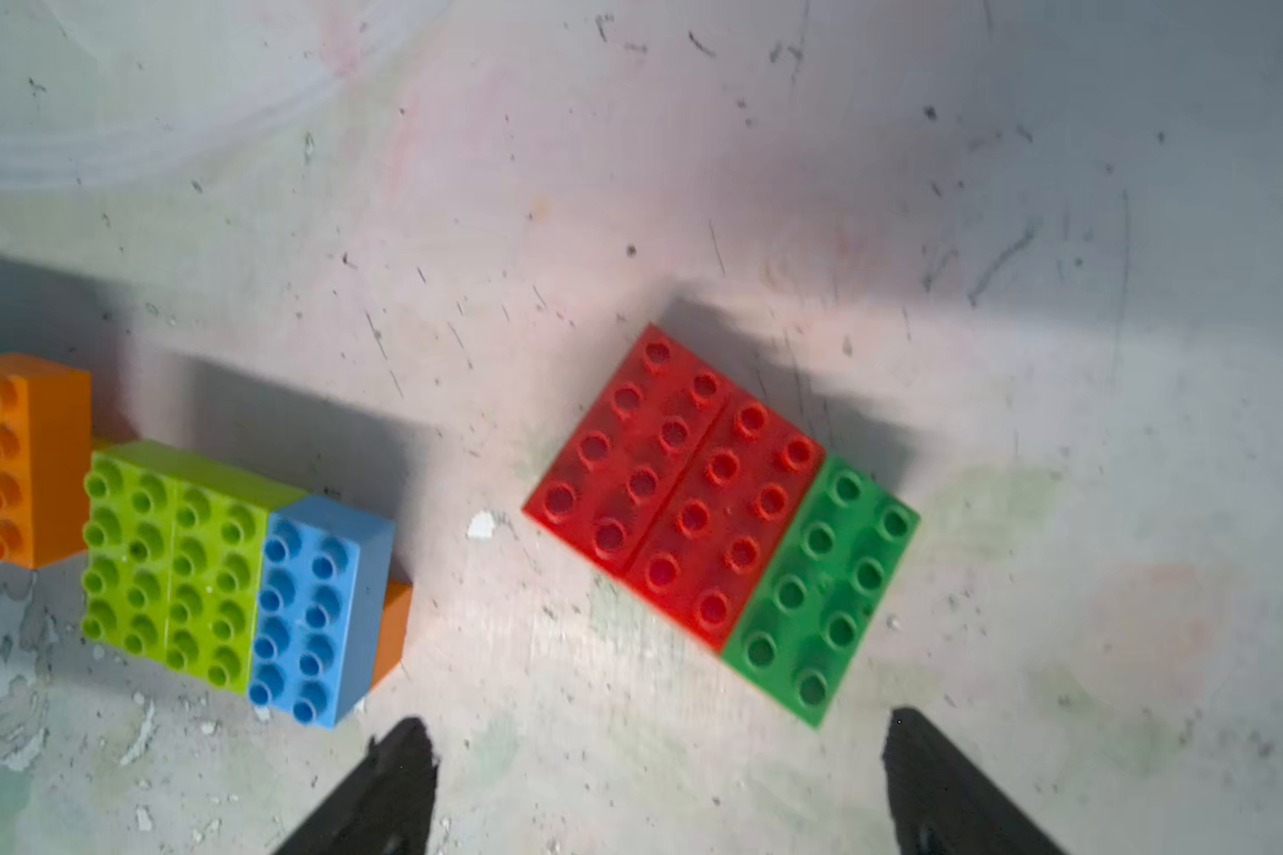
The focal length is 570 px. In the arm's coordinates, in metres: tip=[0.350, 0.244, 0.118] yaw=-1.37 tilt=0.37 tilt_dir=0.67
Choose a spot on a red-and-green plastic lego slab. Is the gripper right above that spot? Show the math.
Red-and-green plastic lego slab: pixel (722, 520)
Spot straight below the gripper: (688, 577)
Gap right in the image ≈ 0.008 m
Gap up in the image ≈ 0.012 m
Image right, in the arm's axes = (cos(yaw), sin(yaw)) = (cos(-1.37), sin(-1.37)) = (0.199, -0.980)
Image up, in the arm's axes = (-sin(yaw), cos(yaw)) = (0.980, 0.199)
Move = gap right * image right + gap up * image up = 0.008 * (0.199, -0.980) + 0.012 * (0.980, 0.199) = (0.013, -0.005) m
New position = tip + move = (0.350, 0.244) + (0.013, -0.005) = (0.363, 0.239) m
Distance to move = sqrt(0.013^2 + (-0.005)^2) = 0.014 m
Lined up (within 0.02 m)? 0.014 < 0.02, so yes
